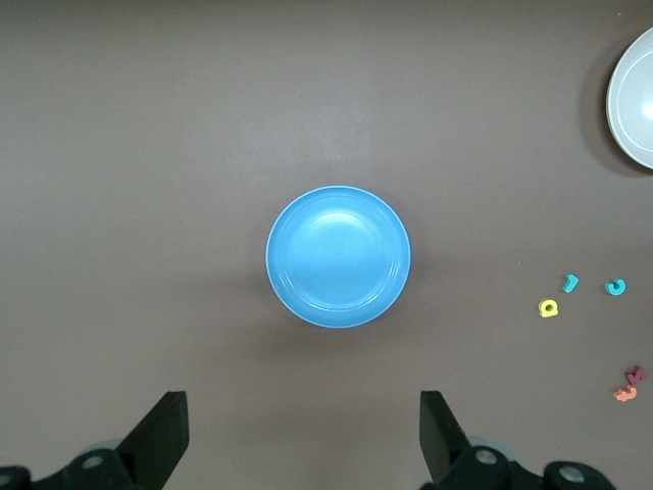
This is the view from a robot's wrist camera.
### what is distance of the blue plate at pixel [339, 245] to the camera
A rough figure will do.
Around 560mm.

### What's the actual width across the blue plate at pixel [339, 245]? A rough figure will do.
About 198mm across.

